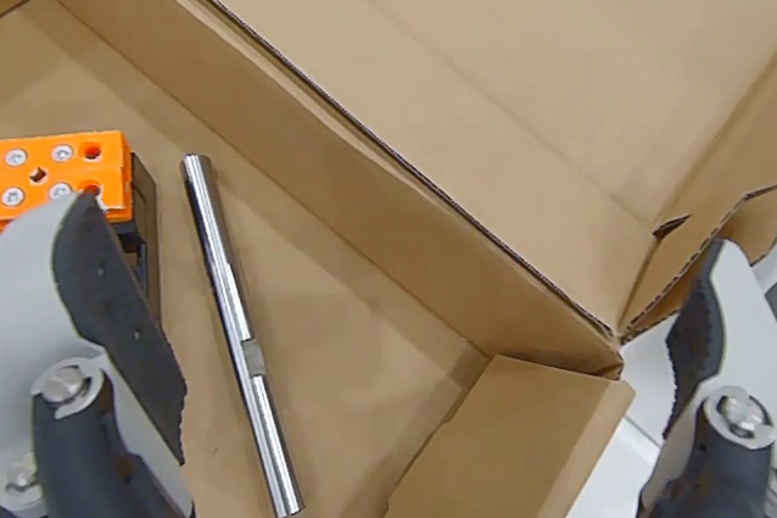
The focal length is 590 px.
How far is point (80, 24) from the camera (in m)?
0.282
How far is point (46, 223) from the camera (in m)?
0.095
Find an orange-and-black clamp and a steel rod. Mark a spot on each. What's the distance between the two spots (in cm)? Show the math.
Orange-and-black clamp: at (34, 178), depth: about 20.0 cm
Steel rod: at (236, 335), depth: about 22.7 cm
Gap across the image: about 8.8 cm
Depth gap = 22.7 - 20.0 = 2.7 cm
Straight-line distance = sqrt(gap across the image^2 + depth gap^2) = sqrt(8.8^2 + 2.7^2) = 9.2 cm
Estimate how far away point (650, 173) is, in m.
0.243
